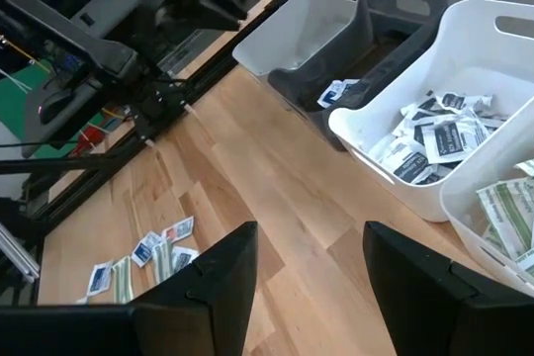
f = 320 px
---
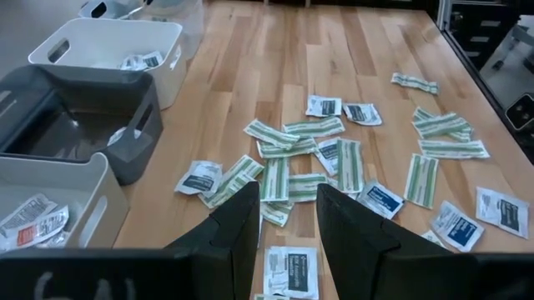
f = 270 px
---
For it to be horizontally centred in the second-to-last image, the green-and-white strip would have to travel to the right.
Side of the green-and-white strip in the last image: right.
